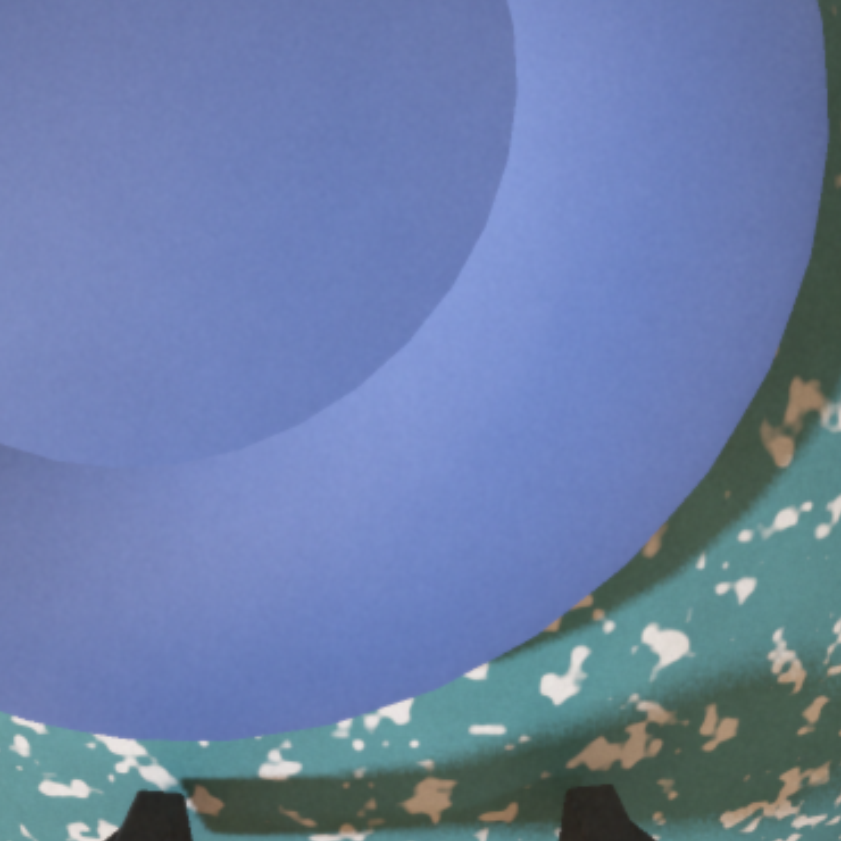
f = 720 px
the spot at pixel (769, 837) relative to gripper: 88 mm right, then 22 mm down, then 11 mm forward
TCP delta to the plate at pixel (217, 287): 20 mm left, then 88 mm up, then 12 mm back
